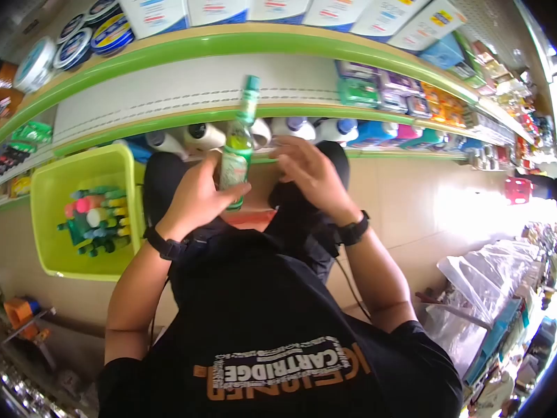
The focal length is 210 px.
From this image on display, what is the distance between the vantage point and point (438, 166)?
52.60 inches

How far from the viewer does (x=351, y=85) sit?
472 millimetres

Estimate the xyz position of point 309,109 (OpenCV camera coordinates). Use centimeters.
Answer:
(9.4, -28.8, 57.1)

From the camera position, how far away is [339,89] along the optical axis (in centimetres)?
50.0

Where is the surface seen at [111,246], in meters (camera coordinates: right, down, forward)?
(-0.549, 0.131, 0.540)

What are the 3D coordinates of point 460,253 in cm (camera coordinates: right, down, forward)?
(210.0, 51.8, 175.3)

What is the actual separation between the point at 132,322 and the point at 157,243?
141mm

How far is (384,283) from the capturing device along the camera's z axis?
333 millimetres

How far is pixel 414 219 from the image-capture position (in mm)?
1273

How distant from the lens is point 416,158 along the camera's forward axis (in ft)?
3.928

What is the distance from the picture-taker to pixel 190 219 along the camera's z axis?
0.310 metres

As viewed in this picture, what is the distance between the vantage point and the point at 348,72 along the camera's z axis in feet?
1.523

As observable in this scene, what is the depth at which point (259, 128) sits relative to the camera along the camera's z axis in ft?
2.103

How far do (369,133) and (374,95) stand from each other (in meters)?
0.310

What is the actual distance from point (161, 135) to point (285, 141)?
48.0 centimetres
